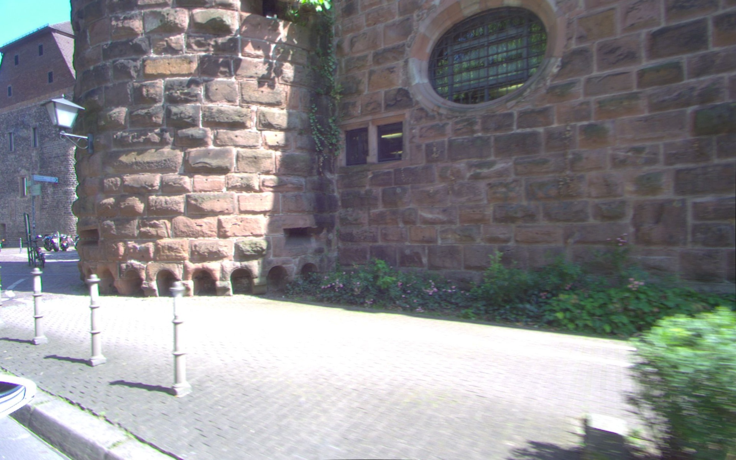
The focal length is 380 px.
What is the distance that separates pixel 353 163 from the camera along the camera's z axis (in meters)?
8.60

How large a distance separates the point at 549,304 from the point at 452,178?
2.90 metres

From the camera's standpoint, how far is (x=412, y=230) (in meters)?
7.73

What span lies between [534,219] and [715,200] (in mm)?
2370

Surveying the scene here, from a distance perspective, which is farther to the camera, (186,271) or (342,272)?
(342,272)

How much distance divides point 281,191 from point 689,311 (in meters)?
6.81

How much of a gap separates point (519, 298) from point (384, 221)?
3.15 metres

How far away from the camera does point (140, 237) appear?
744cm

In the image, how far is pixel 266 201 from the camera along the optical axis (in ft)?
25.1

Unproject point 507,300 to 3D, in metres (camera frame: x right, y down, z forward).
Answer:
(2.16, 0.95, 5.85)

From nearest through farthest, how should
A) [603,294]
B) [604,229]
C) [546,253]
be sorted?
1. [603,294]
2. [604,229]
3. [546,253]

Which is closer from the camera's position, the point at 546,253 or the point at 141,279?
the point at 546,253

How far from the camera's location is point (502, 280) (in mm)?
5972

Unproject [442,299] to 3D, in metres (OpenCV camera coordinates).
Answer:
(1.29, 1.04, 6.50)

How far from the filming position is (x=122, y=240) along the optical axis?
7.51 metres

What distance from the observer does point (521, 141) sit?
6650 millimetres

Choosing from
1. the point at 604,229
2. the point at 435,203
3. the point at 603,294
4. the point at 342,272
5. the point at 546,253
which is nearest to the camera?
the point at 603,294

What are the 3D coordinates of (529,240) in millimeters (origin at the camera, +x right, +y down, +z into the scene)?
(2826, 64, 6601)

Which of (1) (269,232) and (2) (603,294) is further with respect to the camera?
(1) (269,232)

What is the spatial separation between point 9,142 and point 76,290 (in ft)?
154

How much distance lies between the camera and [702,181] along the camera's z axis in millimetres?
5364

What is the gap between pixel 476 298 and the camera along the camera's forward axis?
6.78 meters

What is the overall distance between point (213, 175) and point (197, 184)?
13.9 inches
